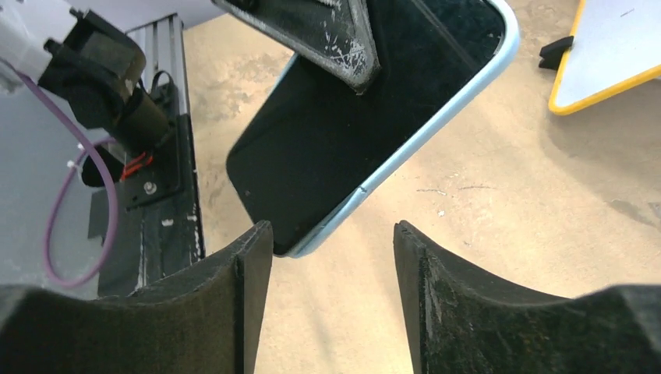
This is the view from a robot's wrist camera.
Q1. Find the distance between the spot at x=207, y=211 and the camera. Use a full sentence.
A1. The z-distance from the camera to the spot at x=207, y=211 is 36.8 cm.

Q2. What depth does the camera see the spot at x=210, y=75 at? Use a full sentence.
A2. Measured from the camera, the spot at x=210, y=75 is 49.1 cm away.

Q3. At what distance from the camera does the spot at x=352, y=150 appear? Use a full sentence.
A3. The spot at x=352, y=150 has a depth from the camera of 14.6 cm.

